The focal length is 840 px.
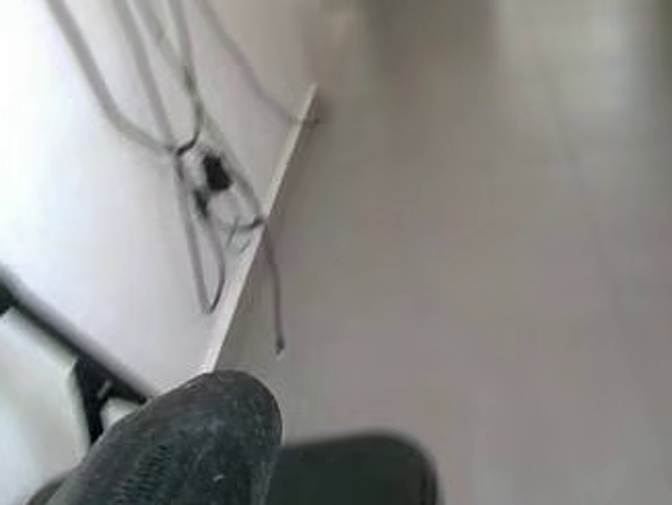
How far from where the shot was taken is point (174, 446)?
0.080 meters

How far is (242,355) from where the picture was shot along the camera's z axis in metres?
1.419

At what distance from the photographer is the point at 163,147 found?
1225 mm

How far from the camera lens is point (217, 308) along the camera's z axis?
1.347 m

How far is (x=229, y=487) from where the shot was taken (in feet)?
0.274

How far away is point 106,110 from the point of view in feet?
3.512

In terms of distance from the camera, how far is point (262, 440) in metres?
0.097

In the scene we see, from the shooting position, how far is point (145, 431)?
8.3 cm
